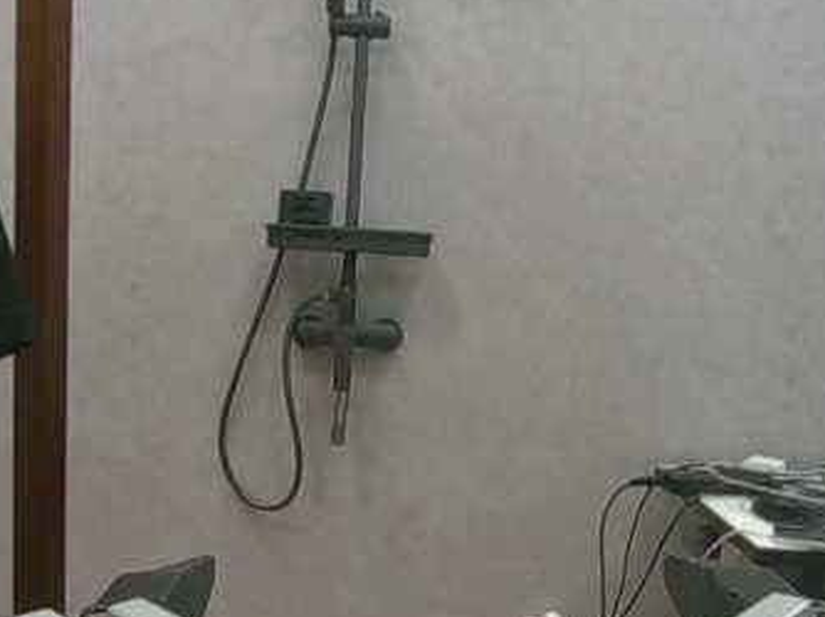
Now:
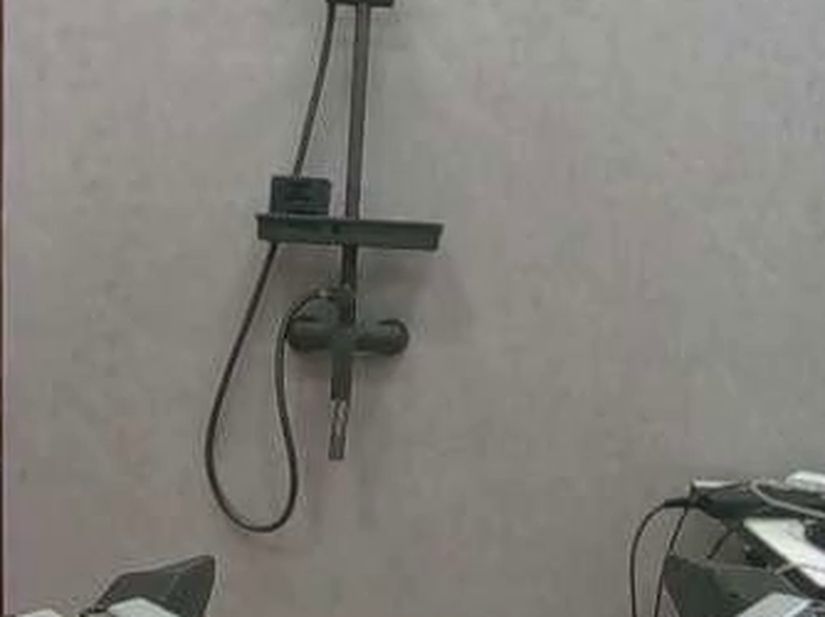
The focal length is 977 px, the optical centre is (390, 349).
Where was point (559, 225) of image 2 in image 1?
[538, 234]
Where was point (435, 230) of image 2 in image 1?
[427, 239]
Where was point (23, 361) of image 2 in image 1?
hidden
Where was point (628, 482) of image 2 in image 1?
[601, 466]
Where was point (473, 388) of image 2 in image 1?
[460, 381]
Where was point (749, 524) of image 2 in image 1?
[704, 499]
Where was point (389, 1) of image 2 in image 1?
[385, 33]
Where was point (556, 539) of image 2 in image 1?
[536, 517]
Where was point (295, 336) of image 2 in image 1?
[300, 334]
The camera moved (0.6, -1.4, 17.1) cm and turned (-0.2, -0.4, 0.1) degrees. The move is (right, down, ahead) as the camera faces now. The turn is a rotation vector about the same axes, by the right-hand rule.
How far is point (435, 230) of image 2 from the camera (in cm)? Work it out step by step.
Same point in image 1: (427, 239)
Lens distortion: small
Without the rotation = (427, 239) rotated by (0.2, 0.4, -0.1) degrees = (434, 235)
Shift in y = 235 - 230 = 5 px, too small to triangulate
Estimated depth ≈ 147.0 cm
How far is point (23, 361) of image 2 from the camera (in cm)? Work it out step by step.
Same point in image 1: hidden, so can't triangulate
Estimated depth ≈ 158.9 cm
